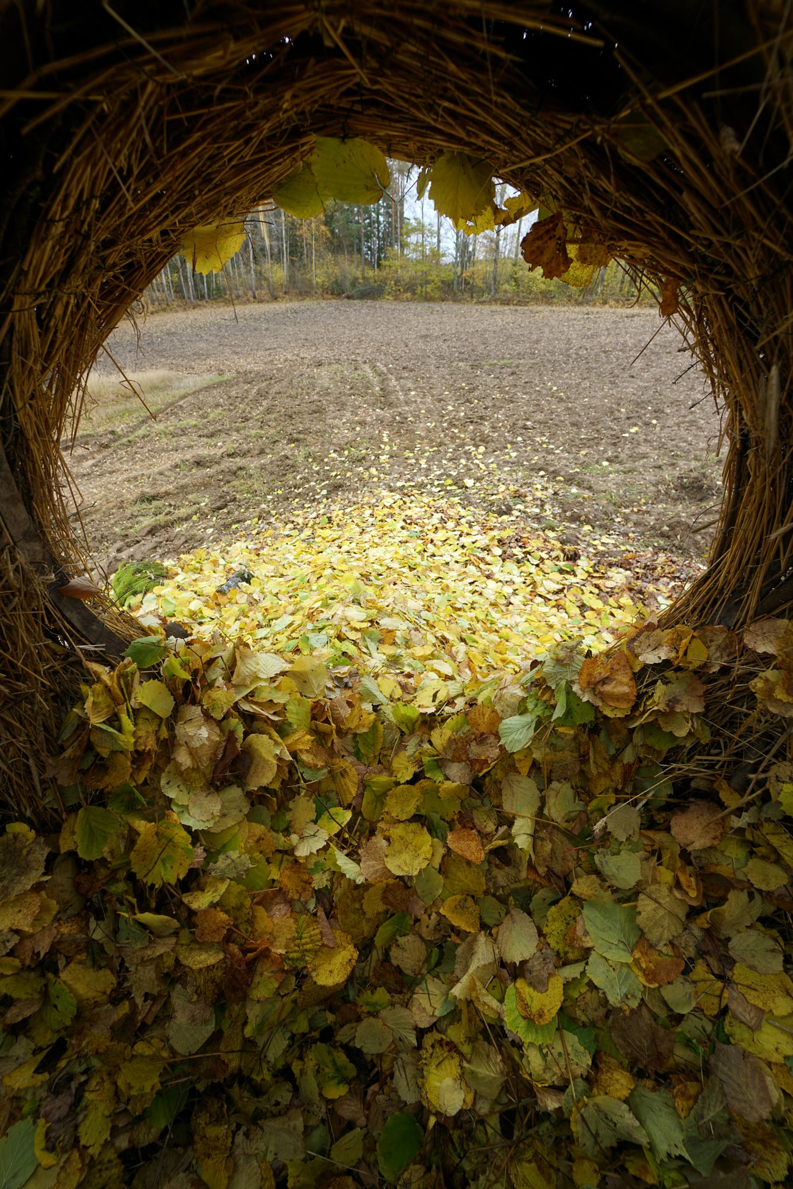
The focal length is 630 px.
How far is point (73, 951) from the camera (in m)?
0.74
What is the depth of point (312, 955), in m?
0.77
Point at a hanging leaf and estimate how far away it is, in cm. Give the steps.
Location: (350, 170)
Endpoints: (313, 154), (386, 187)
Apparent size = sqrt((386 - 313)^2 + (187 - 154)^2) = 80 px
Actual size ≈ 9.0 cm
Depth = focal length * actual size / apparent size = 630 * 9.0 / 80 = 70.9 cm
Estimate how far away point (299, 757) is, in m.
0.84
